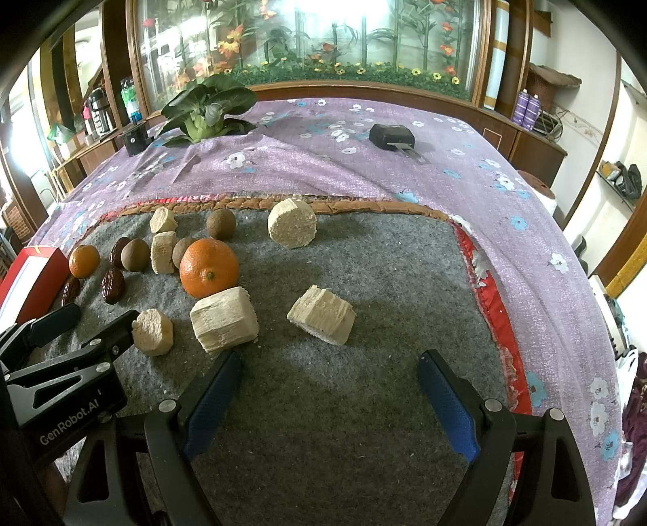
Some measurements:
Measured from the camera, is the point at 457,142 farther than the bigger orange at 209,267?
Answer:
Yes.
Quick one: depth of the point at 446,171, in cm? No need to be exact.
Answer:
About 24 cm.
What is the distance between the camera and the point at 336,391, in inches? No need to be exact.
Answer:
About 4 in.
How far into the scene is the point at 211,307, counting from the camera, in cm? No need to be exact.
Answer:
About 10 cm.
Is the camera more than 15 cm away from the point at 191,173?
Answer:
Yes.
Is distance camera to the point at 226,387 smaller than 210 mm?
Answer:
Yes.
